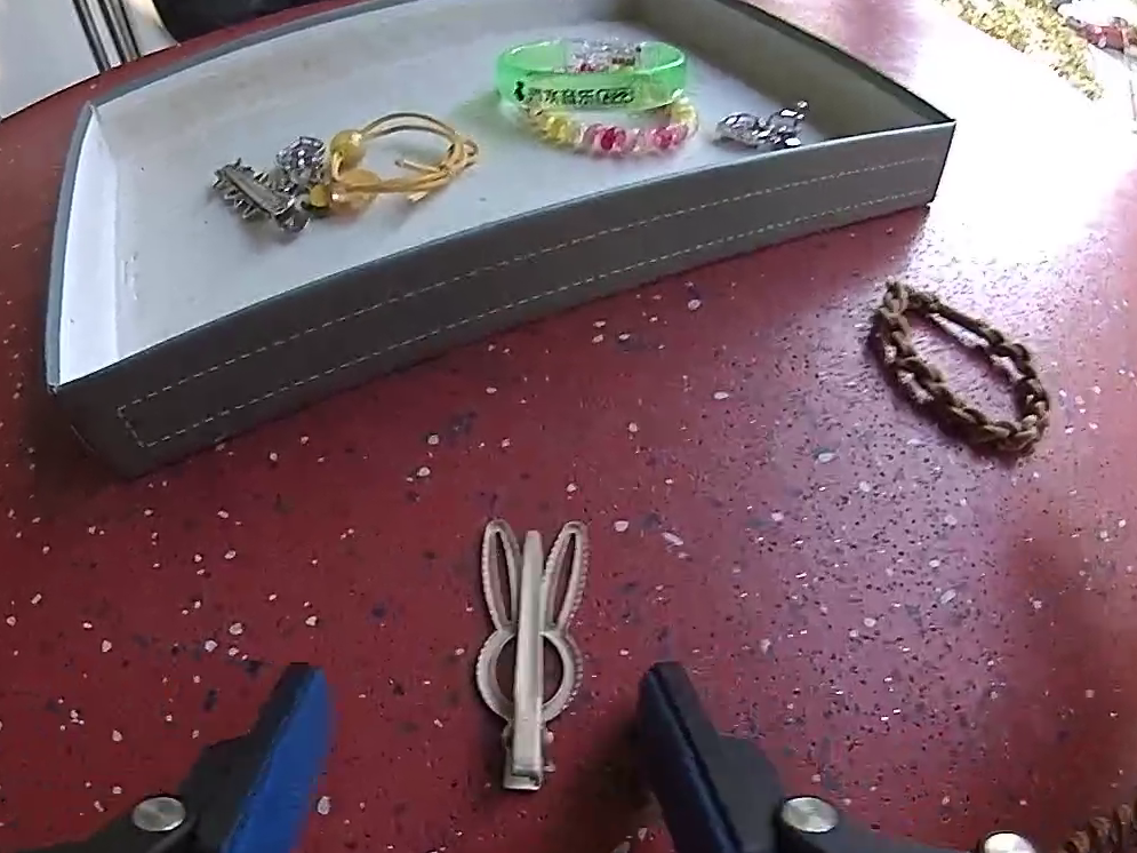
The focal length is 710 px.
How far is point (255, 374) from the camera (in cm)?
15.6
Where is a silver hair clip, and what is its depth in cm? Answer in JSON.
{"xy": [533, 594], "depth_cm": 14.0}
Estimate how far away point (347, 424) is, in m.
0.169
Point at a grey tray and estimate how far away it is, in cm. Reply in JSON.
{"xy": [381, 284], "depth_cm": 15.0}
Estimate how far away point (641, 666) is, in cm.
13.0
